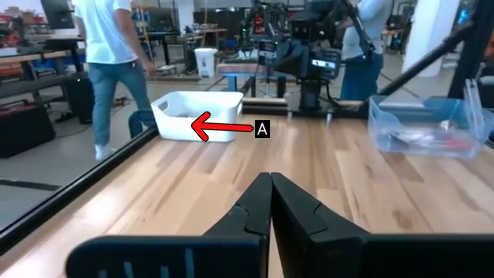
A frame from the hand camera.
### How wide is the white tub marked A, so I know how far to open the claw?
18.8 centimetres

